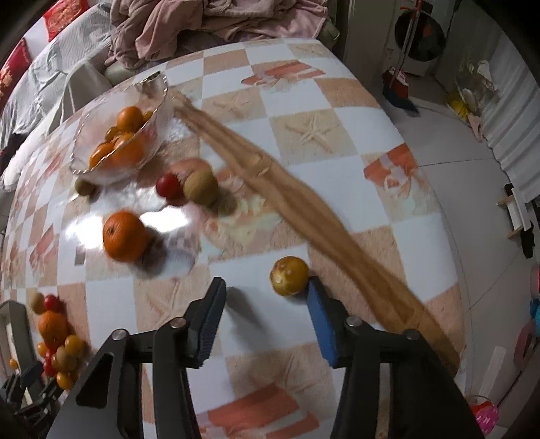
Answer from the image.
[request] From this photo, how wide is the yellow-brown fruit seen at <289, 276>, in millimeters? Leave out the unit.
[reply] 22
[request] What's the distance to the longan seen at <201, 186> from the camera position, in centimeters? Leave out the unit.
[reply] 13.1
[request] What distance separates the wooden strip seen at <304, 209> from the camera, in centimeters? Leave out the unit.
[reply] 13.1
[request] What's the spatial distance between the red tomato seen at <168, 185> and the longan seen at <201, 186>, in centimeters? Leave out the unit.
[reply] 3.4
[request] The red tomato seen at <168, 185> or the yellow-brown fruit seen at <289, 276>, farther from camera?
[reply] red tomato
